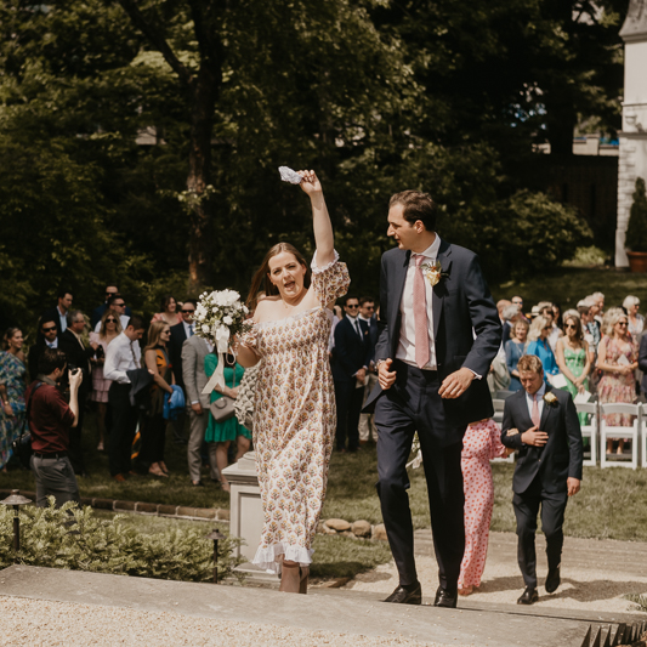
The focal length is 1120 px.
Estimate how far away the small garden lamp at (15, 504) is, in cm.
673.8
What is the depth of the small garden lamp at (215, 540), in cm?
784.4
